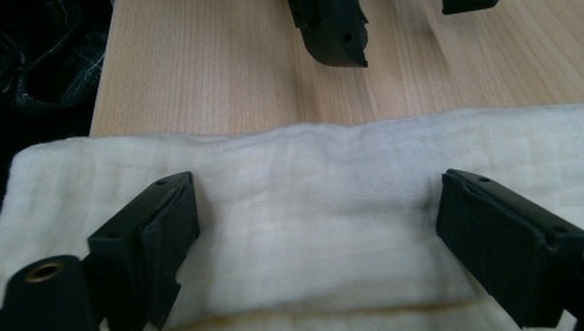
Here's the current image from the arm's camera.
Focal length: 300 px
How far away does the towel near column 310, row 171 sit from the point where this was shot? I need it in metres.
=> Approximately 0.088 m.
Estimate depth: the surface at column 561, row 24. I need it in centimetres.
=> Approximately 13.9 cm.
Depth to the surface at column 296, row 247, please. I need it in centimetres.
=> Approximately 8.1 cm.
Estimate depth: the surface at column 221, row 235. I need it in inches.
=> Approximately 3.3 in.
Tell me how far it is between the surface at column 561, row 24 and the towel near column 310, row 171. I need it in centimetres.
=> Approximately 14.7 cm.
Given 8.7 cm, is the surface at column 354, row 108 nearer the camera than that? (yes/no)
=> No.
